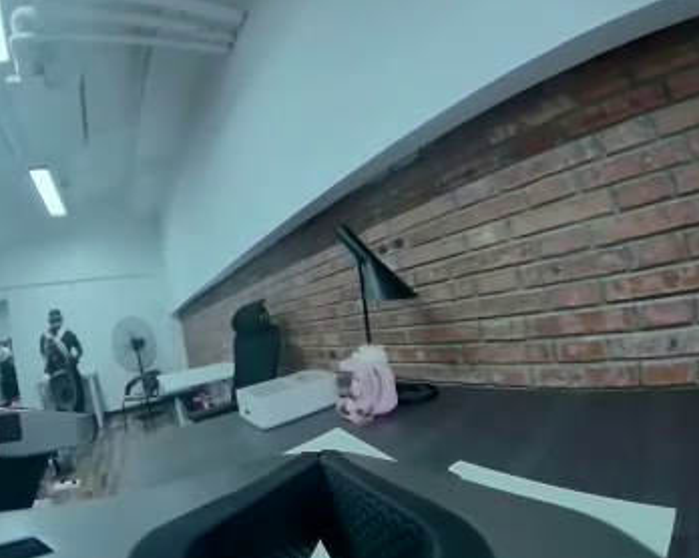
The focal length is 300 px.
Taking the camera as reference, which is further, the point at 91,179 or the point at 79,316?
the point at 79,316

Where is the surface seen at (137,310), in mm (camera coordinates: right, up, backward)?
(-2894, -391, -3607)

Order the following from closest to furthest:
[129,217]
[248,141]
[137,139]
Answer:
[248,141], [137,139], [129,217]

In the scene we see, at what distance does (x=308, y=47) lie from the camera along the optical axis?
1008 millimetres

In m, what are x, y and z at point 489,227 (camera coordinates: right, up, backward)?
(0.348, 0.130, -0.727)

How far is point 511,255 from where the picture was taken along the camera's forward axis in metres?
0.689

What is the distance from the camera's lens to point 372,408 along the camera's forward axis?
67.1cm

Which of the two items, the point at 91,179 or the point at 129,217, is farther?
the point at 129,217

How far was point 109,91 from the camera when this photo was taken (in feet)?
6.032

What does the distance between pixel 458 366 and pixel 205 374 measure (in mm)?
1644

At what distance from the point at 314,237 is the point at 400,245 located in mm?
473

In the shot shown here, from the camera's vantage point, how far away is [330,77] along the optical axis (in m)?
0.930

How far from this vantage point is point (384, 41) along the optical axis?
0.746 meters

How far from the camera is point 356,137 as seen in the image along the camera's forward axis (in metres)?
0.870

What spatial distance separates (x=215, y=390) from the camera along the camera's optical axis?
1.640 m

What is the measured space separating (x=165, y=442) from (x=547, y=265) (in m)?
1.044

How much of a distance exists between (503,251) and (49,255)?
16.500ft

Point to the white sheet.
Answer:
(575, 502)
